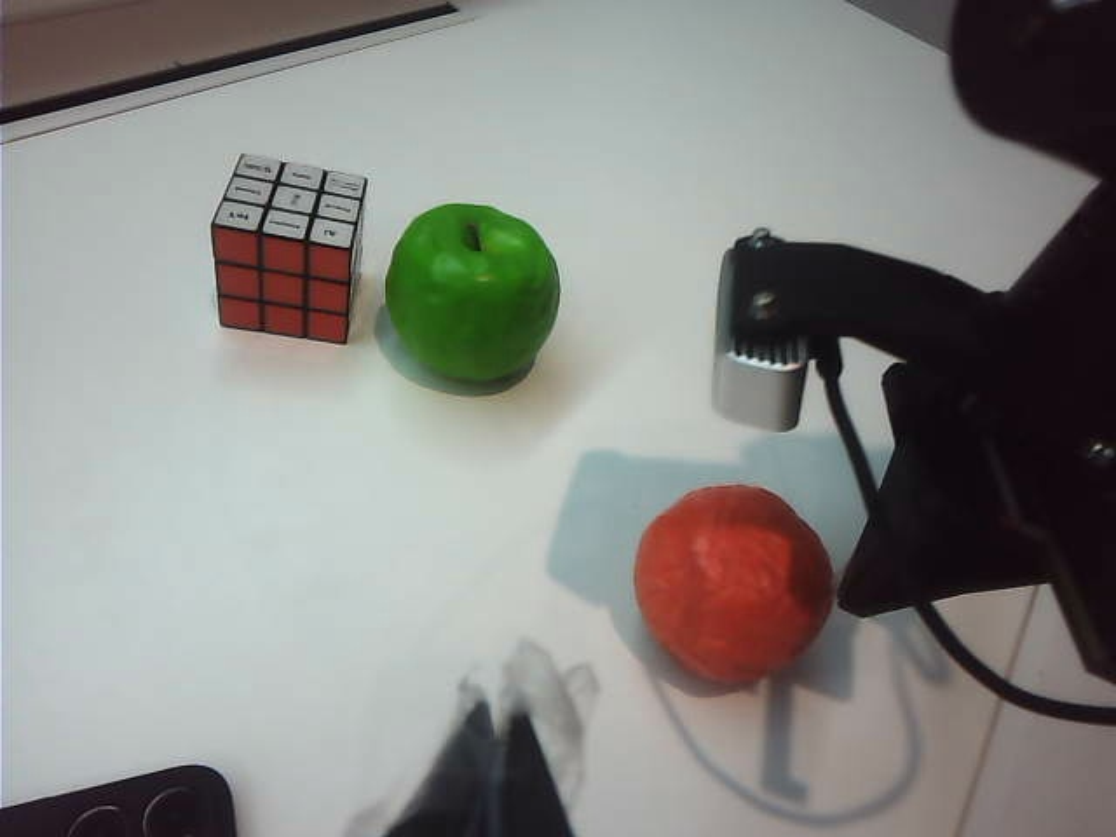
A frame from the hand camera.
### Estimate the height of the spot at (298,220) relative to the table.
5.7 cm

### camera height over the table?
28.1 cm

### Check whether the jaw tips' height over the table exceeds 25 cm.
nope

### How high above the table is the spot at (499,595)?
0.0 cm

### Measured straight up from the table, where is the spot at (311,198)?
5.7 cm

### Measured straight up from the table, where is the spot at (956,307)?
17.5 cm

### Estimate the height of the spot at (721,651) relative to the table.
4.2 cm

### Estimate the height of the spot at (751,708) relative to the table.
0.0 cm

